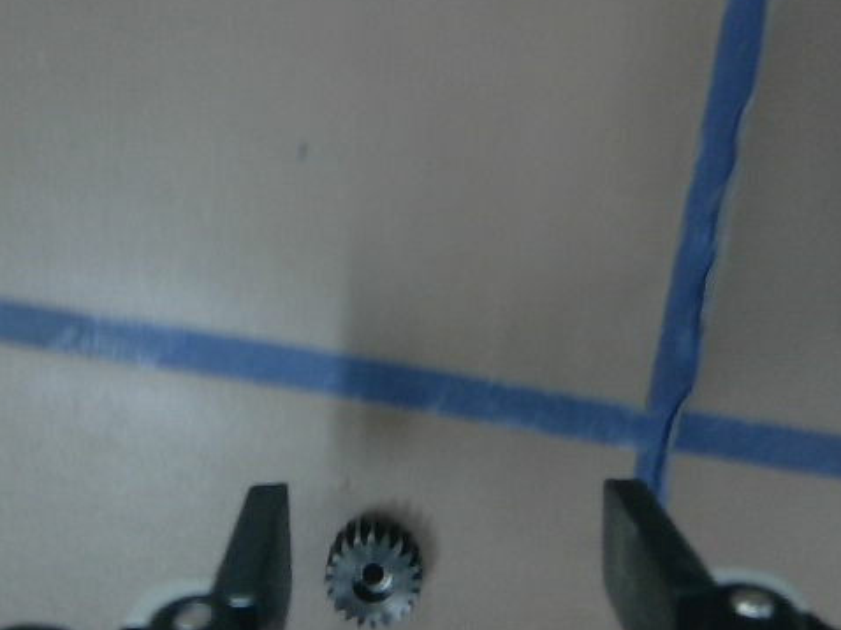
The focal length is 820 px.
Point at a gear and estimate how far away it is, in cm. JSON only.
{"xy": [373, 569], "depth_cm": 18.9}
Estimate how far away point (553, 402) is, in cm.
18.8
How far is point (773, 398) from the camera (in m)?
0.187
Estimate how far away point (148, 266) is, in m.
0.189
